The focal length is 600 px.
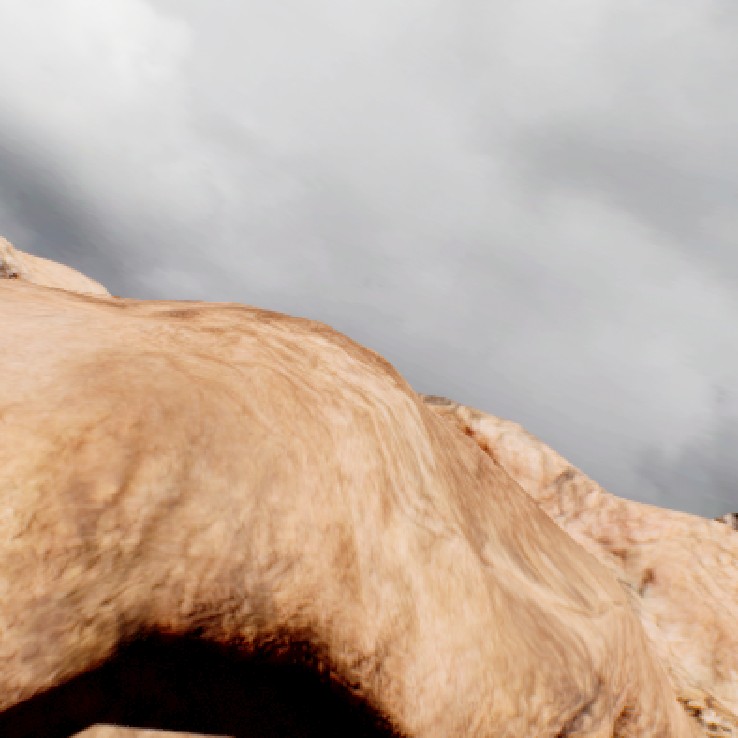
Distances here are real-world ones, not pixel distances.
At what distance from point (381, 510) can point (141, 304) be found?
2915mm

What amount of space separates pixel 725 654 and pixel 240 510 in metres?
24.3

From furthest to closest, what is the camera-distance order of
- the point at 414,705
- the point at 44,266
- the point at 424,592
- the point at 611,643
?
the point at 44,266 > the point at 611,643 > the point at 424,592 > the point at 414,705

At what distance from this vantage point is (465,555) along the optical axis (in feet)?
16.5

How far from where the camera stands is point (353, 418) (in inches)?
191

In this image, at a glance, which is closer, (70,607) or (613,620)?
(70,607)

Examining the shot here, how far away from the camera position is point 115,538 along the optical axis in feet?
10.8

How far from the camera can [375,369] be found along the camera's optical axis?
19.7 ft

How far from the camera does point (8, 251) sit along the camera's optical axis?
3723cm

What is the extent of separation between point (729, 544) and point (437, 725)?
1072 inches

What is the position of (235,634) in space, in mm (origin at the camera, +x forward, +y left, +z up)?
(3786, 785, -1547)

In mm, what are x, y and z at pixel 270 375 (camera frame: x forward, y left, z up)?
(4584, 734, -30)

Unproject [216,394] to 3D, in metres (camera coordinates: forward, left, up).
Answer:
(4.10, 1.02, -0.15)

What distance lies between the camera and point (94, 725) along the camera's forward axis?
12.9 feet

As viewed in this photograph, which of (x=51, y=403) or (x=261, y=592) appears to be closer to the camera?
(x=51, y=403)

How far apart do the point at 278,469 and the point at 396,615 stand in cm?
139

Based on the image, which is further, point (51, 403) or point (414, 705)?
point (414, 705)

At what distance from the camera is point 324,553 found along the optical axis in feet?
13.8

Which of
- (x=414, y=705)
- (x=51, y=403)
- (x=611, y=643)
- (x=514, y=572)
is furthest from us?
(x=611, y=643)

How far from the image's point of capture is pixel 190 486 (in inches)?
143

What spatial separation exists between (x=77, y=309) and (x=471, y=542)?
4026 millimetres

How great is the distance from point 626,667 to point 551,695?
9.89 ft

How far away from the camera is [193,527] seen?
3.57 metres
